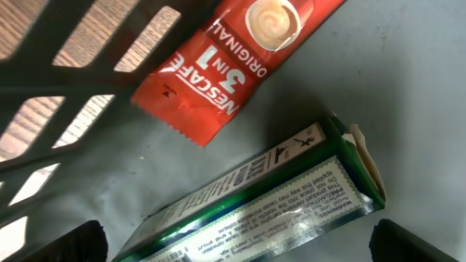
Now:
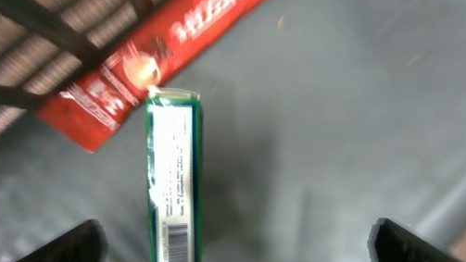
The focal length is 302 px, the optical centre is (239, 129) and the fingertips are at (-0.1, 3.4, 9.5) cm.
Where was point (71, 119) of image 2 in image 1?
[174, 103]
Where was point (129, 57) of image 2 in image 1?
[251, 1]
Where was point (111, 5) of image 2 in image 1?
out of view
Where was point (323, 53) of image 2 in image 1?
out of view
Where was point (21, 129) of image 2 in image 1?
[114, 119]
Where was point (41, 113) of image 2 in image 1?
[136, 96]
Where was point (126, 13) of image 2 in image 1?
out of view
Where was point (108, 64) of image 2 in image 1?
[221, 15]
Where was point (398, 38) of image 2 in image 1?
out of view
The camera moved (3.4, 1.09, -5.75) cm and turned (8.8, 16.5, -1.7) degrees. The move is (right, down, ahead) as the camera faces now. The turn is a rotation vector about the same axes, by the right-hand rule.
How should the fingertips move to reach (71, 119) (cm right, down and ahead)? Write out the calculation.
Match in image 1: (174, 103)
Lens distortion: small
Corrected for the turn = (174, 103) rotated by (-8.8, -16.5, 1.7) degrees = (74, 146)
Disparity in y = 146 - 119 = 27 px
Pixels from centre = 146 - 129 = 17 px
Depth = (focal length × move down - pixels from centre × move ahead) / disparity = (302 × 1.09 - 17 × (-5.75)) / 27 = (329.18 - (-97.75)) / 27 = 426.93 / 27 = 15.8 cm
Right of the camera = (x - centre x) × depth / focal length = (71 - 239) × 15.8 / 302 = -8.8 cm
Down from the camera = (y - centre y) × depth / focal length = (119 - 129) × 15.8 / 302 = -0.5 cm
Offset = (right, down, depth) - fingertips = (-8.8, -0.5, 15.8) - (-0.1, 3.4, 9.5) = (-8.7, -3.9, 6.3) cm
Is that point where the fingertips would close? no
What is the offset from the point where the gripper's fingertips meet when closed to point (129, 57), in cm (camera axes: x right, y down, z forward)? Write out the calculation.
Match in image 1: (251, 1)
Lens distortion: small
Corrected for the turn = (251, 1) rotated by (-8.8, -16.5, 1.7) degrees = (167, 49)
Disparity in x = 167 - 129 = 38 px
Pixels from centre = 167 - 239 = -72 px
Depth = (focal length × move right - pixels from centre × move ahead) / disparity = (302 × 3.4 - (-72) × (-5.75)) / 38 = (1026.8 - 414) / 38 = 612.8 / 38 = 16.1 cm
Right of the camera = (x - centre x) × depth / focal length = (129 - 239) × 16.1 / 302 = -5.9 cm
Down from the camera = (y - centre y) × depth / focal length = (57 - 129) × 16.1 / 302 = -3.8 cm
Offset = (right, down, depth) - fingertips = (-5.9, -3.8, 16.1) - (-0.1, 3.4, 9.5) = (-5.8, -7.2, 6.6) cm
Is that point where the fingertips would close? no
